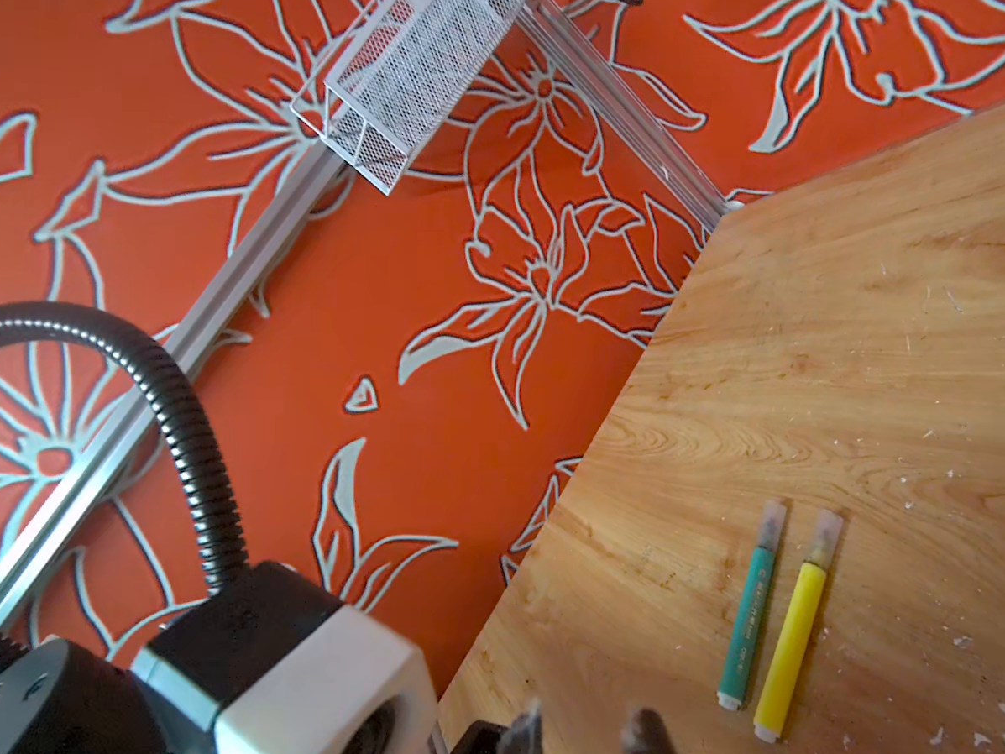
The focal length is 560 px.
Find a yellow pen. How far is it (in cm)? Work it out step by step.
Pixel: (815, 569)
Opposite edges: (763, 740), (830, 512)
Size in pixels = sqrt((830 - 763)**2 + (740 - 512)**2) = 238 px
Actual size ~ 13.4 cm
Depth = focal length * actual size / size in pixels = 560 * 13.4 / 238 = 31.5 cm
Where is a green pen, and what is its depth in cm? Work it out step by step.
Pixel: (759, 583)
Opposite edges: (728, 708), (778, 501)
Size in pixels = sqrt((778 - 728)**2 + (708 - 501)**2) = 213 px
Actual size ~ 13.6 cm
Depth = focal length * actual size / size in pixels = 560 * 13.6 / 213 = 35.8 cm
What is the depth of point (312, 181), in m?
0.605
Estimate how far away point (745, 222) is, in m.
0.721
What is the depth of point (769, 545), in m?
0.391
